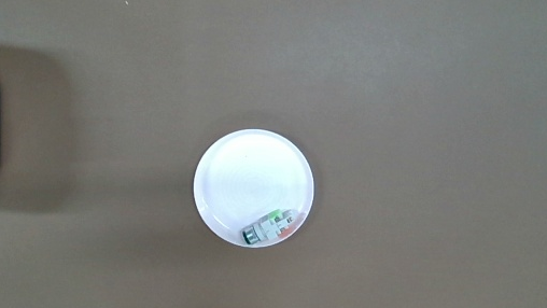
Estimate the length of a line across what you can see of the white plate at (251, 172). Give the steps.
Actual span ~ 18.5 cm
Edge pixels: (194, 188), (313, 188)
Apparent span = 313 - 194 = 119 px
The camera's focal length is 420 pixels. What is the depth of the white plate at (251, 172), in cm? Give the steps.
Depth = focal length * actual span / apparent span = 420 * 18.5 / 119 = 65.3 cm
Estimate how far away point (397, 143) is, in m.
0.645
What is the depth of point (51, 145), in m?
0.649
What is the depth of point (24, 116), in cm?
64.2
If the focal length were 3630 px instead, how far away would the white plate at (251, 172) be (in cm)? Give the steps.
Depth = focal length * actual span / apparent span = 3630 * 18.5 / 119 = 564.3 cm
